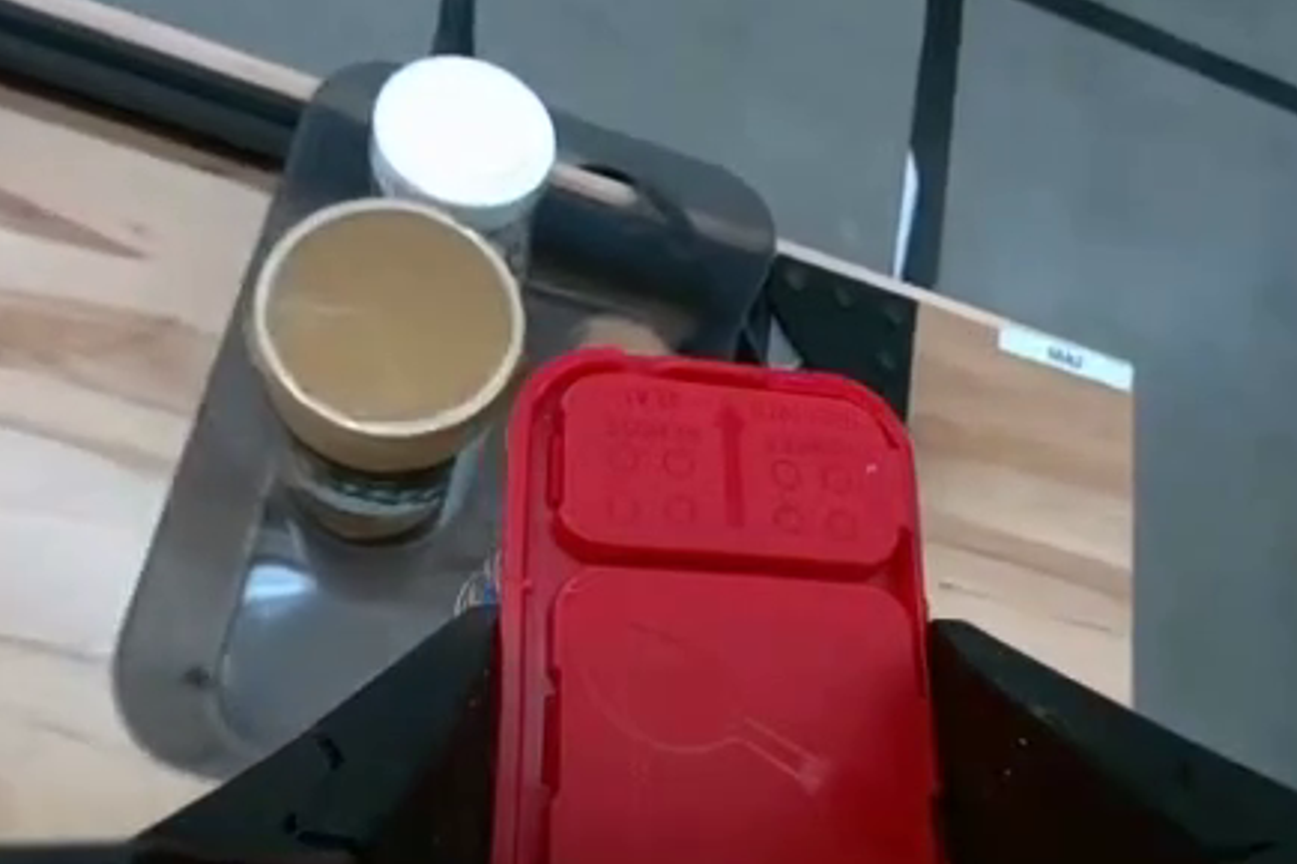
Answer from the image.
Determine whether the white-lidded jar at (461,133) is wider than 3 cm.

Yes.

i need the depth for the grey bin at (225,596)
In centimeters, please.

29.9 cm.

Give the 3D distance separating the gold-lidded jar at (384,327) and the white-lidded jar at (461,133). In centimeters, please.

5.8 cm.

From the camera's point of view, which is nearer: the gold-lidded jar at (384,327) or the red lid at (715,653)?

The red lid.

